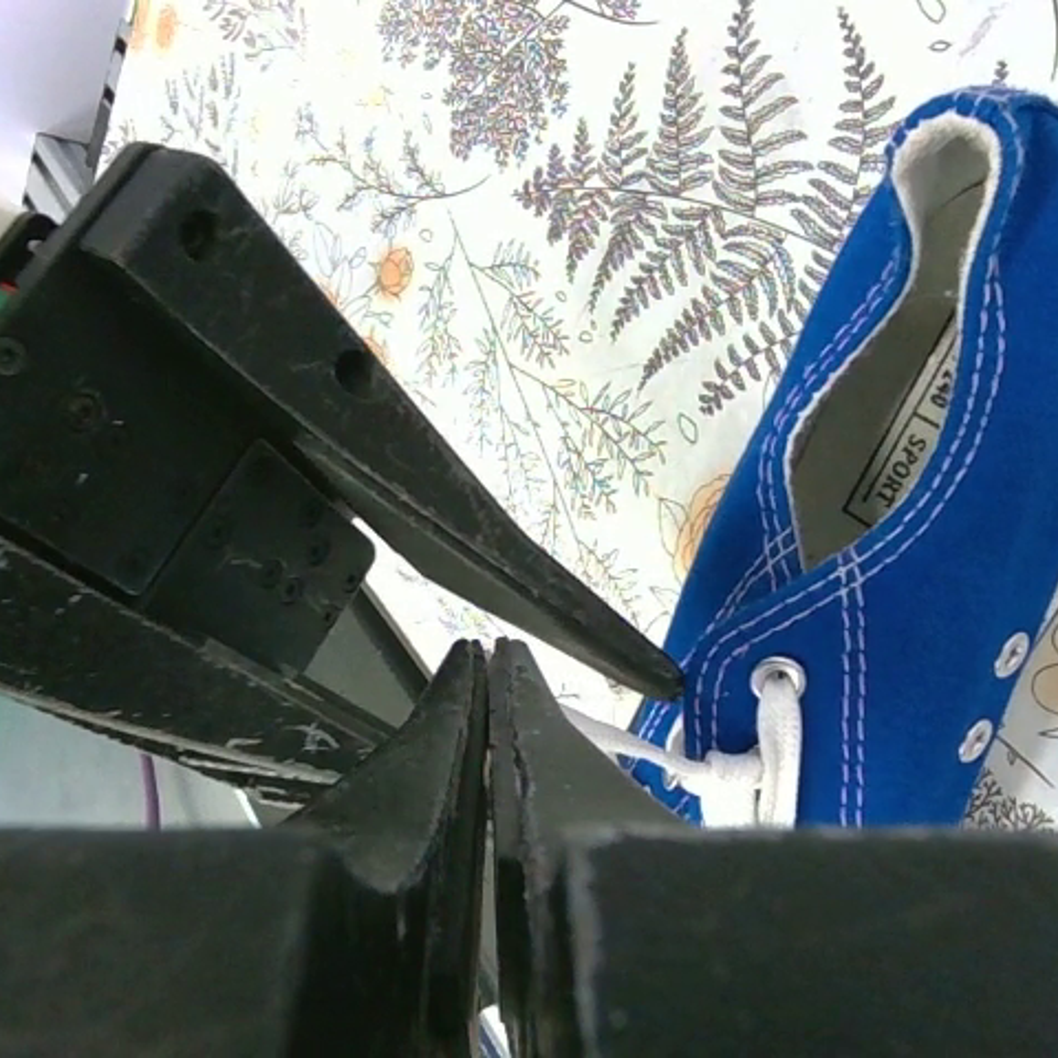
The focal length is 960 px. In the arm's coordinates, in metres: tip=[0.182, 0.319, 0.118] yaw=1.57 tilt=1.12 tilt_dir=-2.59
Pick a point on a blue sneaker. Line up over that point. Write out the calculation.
Blue sneaker: at (1010, 353)
Where the gripper would land: (590, 645)
Gap right in the image ≈ 0.057 m
Gap up in the image ≈ 0.046 m
Image right, in the arm's axes = (cos(yaw), sin(yaw)) = (cos(1.57), sin(1.57)) = (0.001, 1.000)
Image up, in the arm's axes = (-sin(yaw), cos(yaw)) = (-1.000, 0.001)
Move = gap right * image right + gap up * image up = 0.057 * (0.001, 1.000) + 0.046 * (-1.000, 0.001) = (-0.046, 0.057) m
New position = tip + move = (0.182, 0.319) + (-0.046, 0.057) = (0.136, 0.376) m
Length of the move = sqrt((-0.046)^2 + 0.057^2) = 0.073 m
Lined up to begin with (within 0.02 m)? 0.073 >= 0.02, so no
